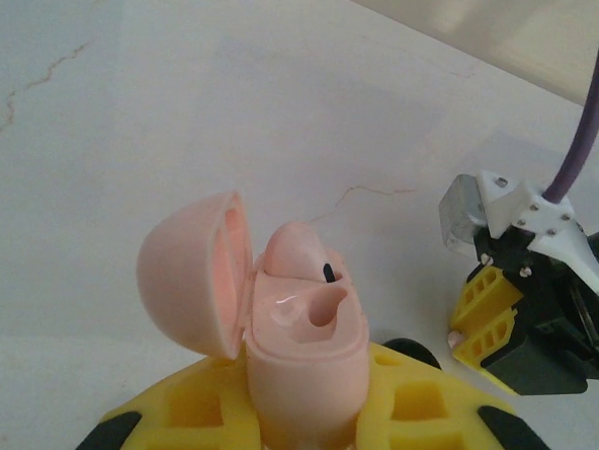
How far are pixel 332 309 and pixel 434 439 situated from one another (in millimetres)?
27

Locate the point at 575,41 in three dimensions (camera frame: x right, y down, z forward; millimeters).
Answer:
(416, -277, 586)

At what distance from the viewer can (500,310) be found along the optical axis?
247 millimetres

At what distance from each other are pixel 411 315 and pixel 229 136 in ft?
0.57

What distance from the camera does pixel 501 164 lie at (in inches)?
17.03

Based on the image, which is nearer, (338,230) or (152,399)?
(152,399)

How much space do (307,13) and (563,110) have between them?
17.71 inches

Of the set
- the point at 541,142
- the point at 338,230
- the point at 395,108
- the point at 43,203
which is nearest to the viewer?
the point at 43,203

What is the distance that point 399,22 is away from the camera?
0.53 metres

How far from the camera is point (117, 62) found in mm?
267

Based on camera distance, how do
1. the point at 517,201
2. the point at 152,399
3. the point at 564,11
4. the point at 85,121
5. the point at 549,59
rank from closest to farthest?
the point at 152,399 < the point at 517,201 < the point at 85,121 < the point at 564,11 < the point at 549,59

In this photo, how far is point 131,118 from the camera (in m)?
0.25

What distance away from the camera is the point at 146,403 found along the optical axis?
0.07 m

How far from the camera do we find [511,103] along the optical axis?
1.738 ft

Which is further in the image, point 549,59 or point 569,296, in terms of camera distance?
point 549,59

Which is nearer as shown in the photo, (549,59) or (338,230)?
(338,230)

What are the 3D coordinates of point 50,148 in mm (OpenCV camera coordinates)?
(-136, -42, 216)

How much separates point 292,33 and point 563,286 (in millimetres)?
313

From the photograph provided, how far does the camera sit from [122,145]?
0.24 m

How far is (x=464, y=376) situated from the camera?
263 mm

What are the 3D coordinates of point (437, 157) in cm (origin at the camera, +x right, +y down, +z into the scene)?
(13.3, -6.5, 38.2)

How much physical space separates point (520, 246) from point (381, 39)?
0.36 m
